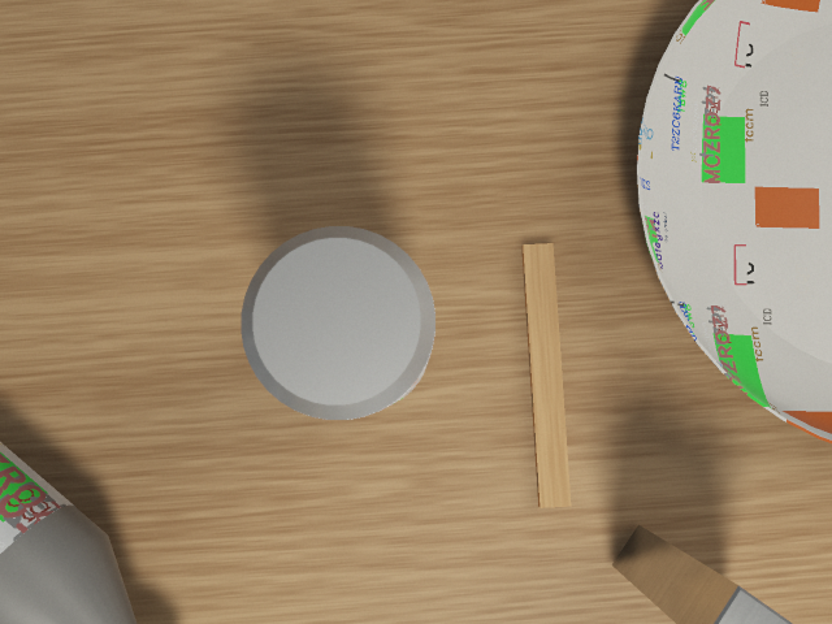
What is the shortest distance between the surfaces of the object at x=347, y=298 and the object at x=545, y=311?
4.2 cm
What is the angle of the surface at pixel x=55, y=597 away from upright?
48 degrees
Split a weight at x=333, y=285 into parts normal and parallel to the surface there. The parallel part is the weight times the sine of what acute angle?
0 degrees
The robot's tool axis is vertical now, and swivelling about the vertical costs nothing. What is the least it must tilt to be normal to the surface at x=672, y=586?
90 degrees
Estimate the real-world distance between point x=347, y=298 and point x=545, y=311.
14.9 cm
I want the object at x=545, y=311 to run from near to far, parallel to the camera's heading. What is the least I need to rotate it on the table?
1 degree
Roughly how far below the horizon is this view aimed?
84 degrees
